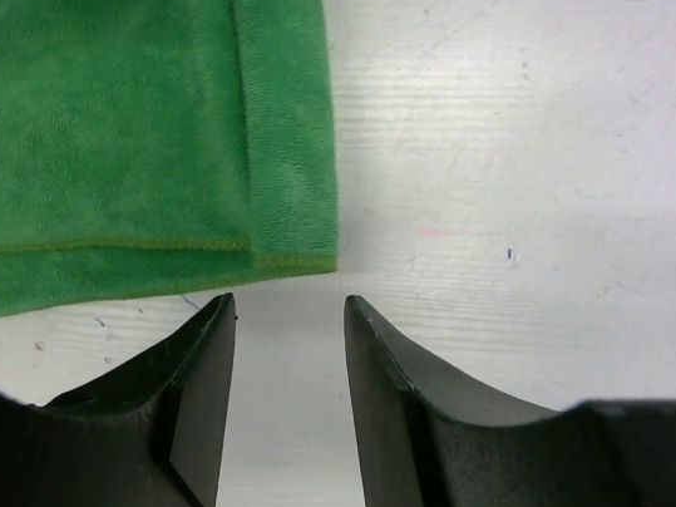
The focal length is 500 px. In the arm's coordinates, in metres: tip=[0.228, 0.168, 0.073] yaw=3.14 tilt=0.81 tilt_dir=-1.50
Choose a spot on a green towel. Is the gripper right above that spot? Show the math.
Green towel: pixel (109, 124)
Where the gripper would land: (302, 279)
Gap right in the picture ≈ -0.076 m
Gap up in the picture ≈ 0.064 m
Picture right, in the arm's axes = (cos(yaw), sin(yaw)) = (cos(3.14), sin(3.14)) = (-1.000, 0.002)
Picture up, in the arm's axes = (-sin(yaw), cos(yaw)) = (-0.002, -1.000)
Move = gap right × picture right + gap up × picture up = -0.076 × (-1.000, 0.002) + 0.064 × (-0.002, -1.000) = (0.076, -0.064) m
New position = tip + move = (0.228, 0.168) + (0.076, -0.064) = (0.304, 0.104) m
Distance to move = √(0.076² + (-0.064)²) = 0.099 m
Lined up (within 0.02 m)? 0.099 ≥ 0.02, so no
